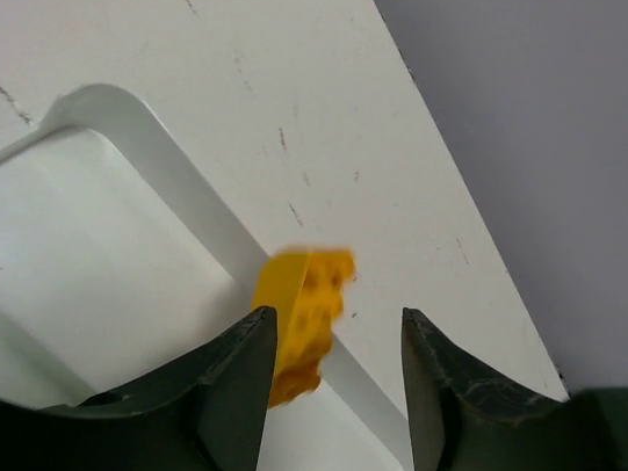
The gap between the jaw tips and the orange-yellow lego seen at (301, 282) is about 3 cm.
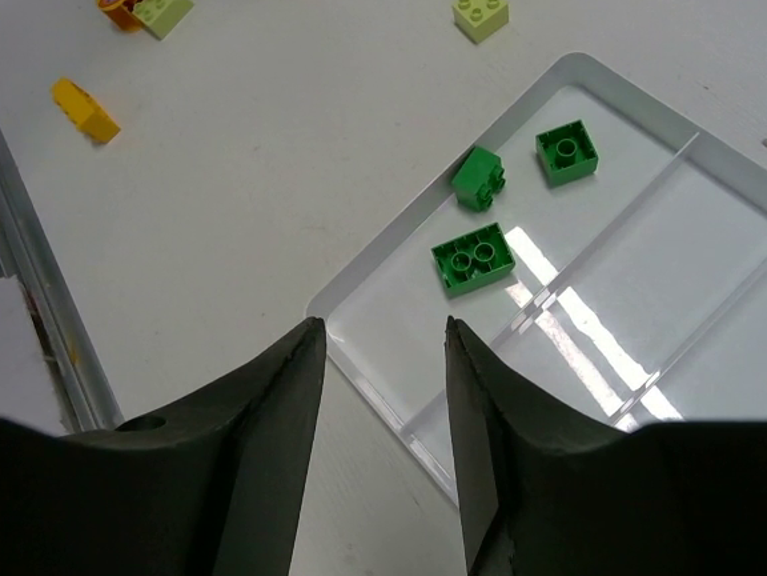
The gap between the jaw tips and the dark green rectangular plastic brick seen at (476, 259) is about 20 cm.
